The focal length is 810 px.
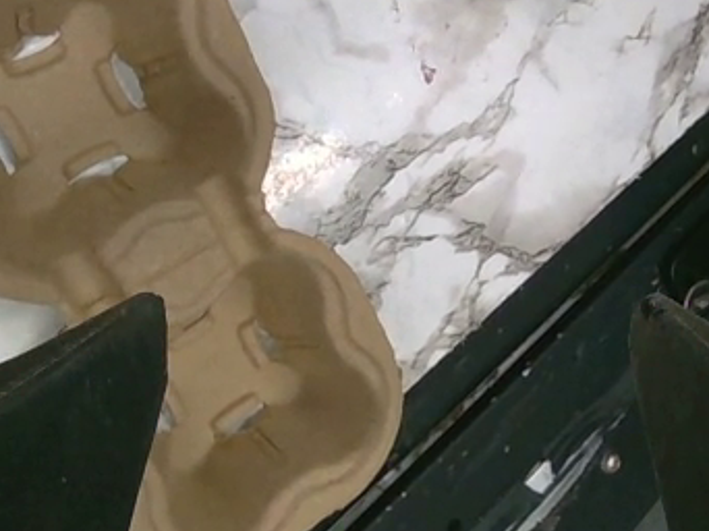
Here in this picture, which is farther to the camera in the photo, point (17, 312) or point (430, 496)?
point (430, 496)

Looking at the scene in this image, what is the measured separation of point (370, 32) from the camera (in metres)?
0.325

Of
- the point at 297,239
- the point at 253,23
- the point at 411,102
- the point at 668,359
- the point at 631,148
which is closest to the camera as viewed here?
the point at 668,359

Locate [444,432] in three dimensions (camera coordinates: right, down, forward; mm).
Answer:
(42, 76, 377)

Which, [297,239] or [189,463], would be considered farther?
[189,463]

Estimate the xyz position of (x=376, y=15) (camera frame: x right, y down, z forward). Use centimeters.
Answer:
(0.9, -10.1, 32.5)

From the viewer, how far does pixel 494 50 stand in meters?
0.353

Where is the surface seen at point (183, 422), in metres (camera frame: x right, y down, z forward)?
(-0.062, 0.057, 0.310)

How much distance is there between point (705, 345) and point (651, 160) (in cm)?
32.1

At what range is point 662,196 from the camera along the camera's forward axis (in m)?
0.418

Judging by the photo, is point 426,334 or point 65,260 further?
point 426,334

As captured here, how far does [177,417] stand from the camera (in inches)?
12.09

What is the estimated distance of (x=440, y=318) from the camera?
14.14 inches

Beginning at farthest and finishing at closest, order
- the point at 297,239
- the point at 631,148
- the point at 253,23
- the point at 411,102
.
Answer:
the point at 631,148 > the point at 411,102 > the point at 253,23 > the point at 297,239

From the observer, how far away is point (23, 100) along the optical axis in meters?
0.270

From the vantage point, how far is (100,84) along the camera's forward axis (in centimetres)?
28.0

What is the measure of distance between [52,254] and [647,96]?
293mm

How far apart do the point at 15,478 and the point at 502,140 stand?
293mm

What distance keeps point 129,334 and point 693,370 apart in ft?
0.286

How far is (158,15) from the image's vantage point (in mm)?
258

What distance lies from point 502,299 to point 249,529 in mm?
155

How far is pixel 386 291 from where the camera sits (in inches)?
13.55

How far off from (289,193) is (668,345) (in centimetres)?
21.2
